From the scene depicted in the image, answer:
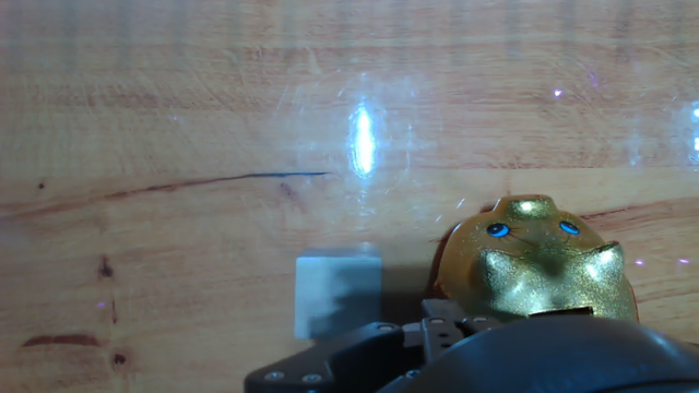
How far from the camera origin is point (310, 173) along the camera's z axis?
15.97 inches

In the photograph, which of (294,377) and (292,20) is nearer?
(294,377)

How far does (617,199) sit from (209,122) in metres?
0.339

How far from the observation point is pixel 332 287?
1.330 ft

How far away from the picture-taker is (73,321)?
40.6 centimetres

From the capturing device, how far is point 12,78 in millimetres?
407

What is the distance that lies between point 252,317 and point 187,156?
0.142 metres

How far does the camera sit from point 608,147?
15.92 inches

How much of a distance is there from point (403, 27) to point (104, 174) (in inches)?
10.74

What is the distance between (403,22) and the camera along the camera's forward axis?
40.5cm

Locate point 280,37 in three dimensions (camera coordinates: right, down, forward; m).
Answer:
(-0.063, -0.132, 0.406)

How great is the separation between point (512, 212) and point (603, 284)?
7.0cm

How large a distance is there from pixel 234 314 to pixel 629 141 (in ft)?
1.157

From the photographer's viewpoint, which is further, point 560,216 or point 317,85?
point 317,85

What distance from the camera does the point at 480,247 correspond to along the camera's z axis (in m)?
0.313

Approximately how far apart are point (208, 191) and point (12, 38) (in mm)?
206

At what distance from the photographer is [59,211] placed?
1.333ft

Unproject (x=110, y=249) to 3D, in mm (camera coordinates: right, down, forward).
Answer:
(-201, 42, 406)

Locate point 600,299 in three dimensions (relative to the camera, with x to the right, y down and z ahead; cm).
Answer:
(14.2, 5.9, 29.0)

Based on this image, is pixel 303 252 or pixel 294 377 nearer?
pixel 294 377

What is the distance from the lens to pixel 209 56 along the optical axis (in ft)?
1.333

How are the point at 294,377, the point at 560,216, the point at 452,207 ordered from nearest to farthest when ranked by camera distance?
the point at 294,377
the point at 560,216
the point at 452,207

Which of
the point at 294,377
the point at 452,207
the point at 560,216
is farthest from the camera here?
the point at 452,207
